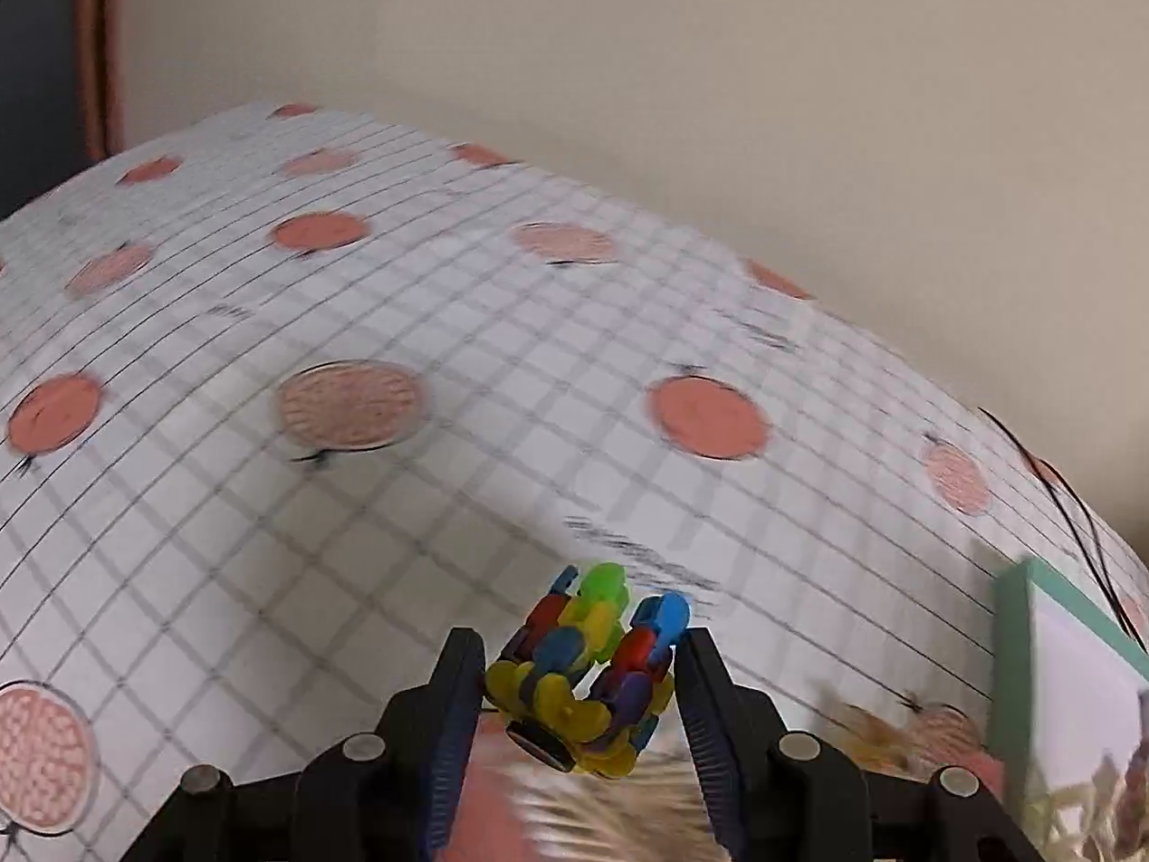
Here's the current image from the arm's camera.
Could you tell me whether the multicoloured plastic link toy at column 599, row 731 would fit into a gap 10 millimetres wide? Write 1 for yes and 0 for no.
=> 0
